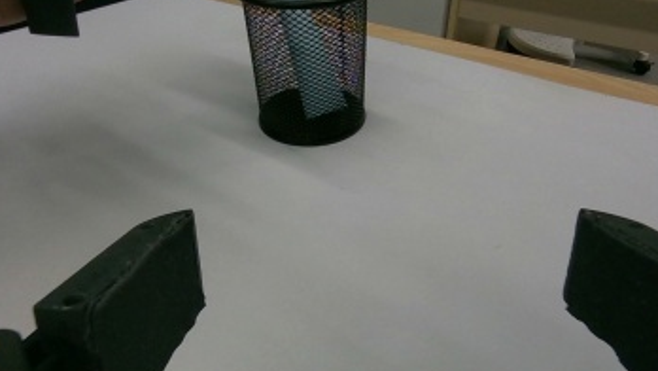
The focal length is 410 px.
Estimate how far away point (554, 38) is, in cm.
179.6
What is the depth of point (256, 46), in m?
0.266
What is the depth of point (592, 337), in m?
0.178
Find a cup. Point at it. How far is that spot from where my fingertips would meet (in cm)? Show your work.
Where the fingertips would meet: at (379, 224), depth ≈ 11.2 cm
Cup: at (312, 59), depth ≈ 25.7 cm
Forward = object depth - fingertip depth = 25.7 - 11.2 = 14.5 cm
Right of the fingertips ≈ -3.0 cm
Down from the fingertips ≈ -9.4 cm
Distance = √(forward² + right² + down²) = √(14.5² + (-3.0)² + (-9.4)²) = 17.5 cm
